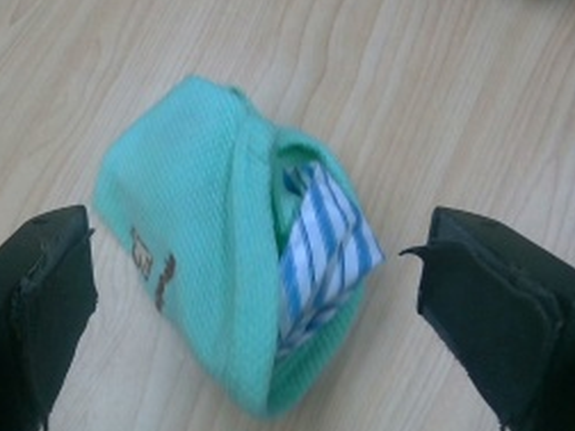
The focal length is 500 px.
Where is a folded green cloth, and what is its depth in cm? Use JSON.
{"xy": [229, 256], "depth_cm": 17.4}
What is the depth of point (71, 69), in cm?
27.5
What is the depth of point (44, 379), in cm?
7.9
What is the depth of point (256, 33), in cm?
25.7
